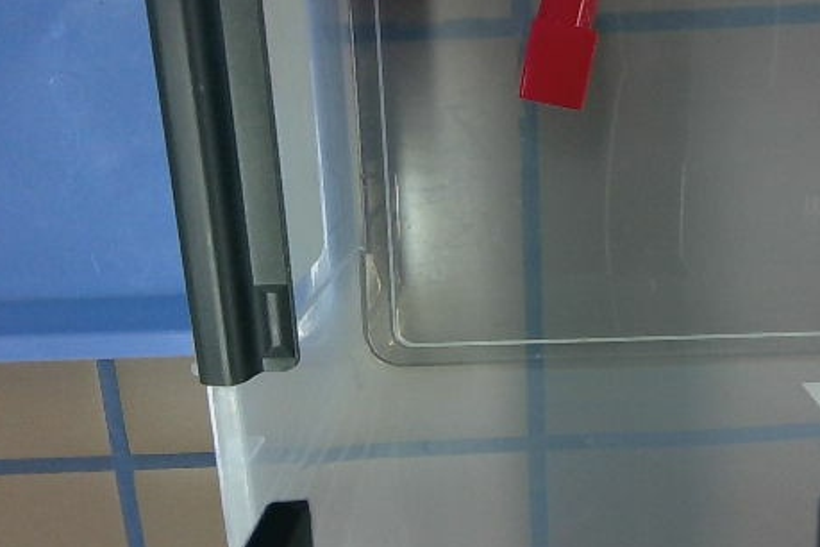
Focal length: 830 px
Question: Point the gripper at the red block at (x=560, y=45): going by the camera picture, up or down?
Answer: Move the hand up.

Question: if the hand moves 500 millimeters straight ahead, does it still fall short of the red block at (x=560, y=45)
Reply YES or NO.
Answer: NO

